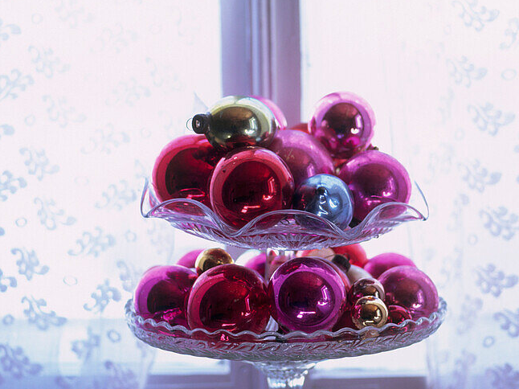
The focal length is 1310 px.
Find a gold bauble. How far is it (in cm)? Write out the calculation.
Location: (237, 123)
Edge pixels: (190, 124), (275, 121)
Size in the image = √((275 - 190)² + (124 - 121)²) = 85 px
Real size ≈ 6.3 cm
Depth = focal length × real size / size in the image = 1310 × 6.3 / 85 = 97.1 cm
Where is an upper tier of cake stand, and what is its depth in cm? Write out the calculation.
Location: (282, 224)
Edge pixels: (144, 214), (427, 216)
Size in the image = √((427 - 144)² + (216 - 214)²) = 283 px
Real size ≈ 20.7 cm
Depth = focal length × real size / size in the image = 1310 × 20.7 / 283 = 95.8 cm
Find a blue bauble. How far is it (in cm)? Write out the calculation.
Location: (324, 198)
Edge pixels: (300, 185), (351, 213)
Size in the image = √((351 - 300)² + (213 - 185)²) = 58 px
Real size ≈ 4.3 cm
Depth = focal length × real size / size in the image = 1310 × 4.3 / 58 = 97.1 cm
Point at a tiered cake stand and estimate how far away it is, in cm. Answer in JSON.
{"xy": [285, 355], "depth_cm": 95.4}
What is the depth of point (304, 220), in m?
0.932
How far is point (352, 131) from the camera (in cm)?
103.4
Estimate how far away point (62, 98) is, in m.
1.120
